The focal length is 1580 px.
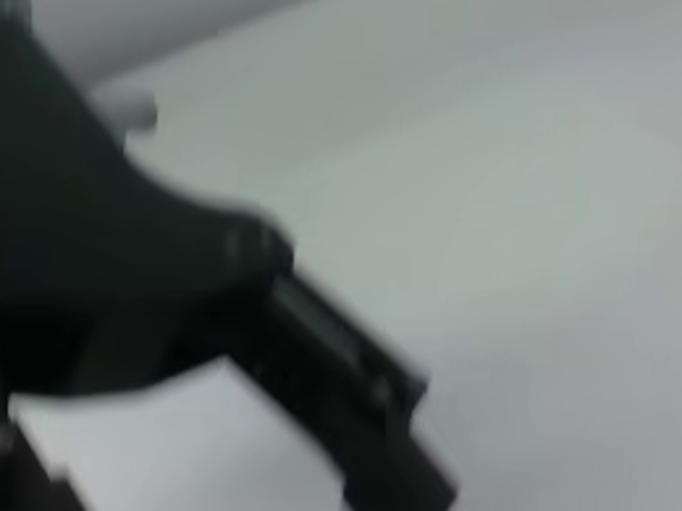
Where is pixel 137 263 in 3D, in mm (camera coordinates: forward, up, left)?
(299, -2, 38)

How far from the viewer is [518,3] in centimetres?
71.9

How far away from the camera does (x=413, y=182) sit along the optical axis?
0.61 m

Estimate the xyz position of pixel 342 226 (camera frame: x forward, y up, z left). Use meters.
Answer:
(0.598, 0.011, -0.001)

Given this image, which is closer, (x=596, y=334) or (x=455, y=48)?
(x=596, y=334)

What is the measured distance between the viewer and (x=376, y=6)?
76.5cm

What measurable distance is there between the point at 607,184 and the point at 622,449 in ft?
0.47

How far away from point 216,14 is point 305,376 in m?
0.51

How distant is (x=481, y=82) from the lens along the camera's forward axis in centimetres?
66.5

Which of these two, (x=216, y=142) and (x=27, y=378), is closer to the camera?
(x=27, y=378)

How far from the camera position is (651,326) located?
0.49 metres

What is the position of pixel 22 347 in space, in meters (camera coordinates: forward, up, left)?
(0.292, -0.017, 0.059)

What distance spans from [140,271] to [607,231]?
0.907 ft

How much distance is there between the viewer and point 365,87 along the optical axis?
0.69m

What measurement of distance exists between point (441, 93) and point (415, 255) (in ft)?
0.40

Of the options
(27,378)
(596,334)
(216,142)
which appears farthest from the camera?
(216,142)

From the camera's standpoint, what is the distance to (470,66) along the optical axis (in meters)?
0.68

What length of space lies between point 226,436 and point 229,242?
0.682 feet

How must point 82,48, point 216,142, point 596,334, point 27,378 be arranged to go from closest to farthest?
point 27,378 < point 596,334 < point 216,142 < point 82,48

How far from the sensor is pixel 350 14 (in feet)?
2.51

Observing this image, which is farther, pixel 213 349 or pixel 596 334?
pixel 596 334

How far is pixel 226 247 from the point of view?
1.018ft

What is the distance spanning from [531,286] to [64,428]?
6.47 inches
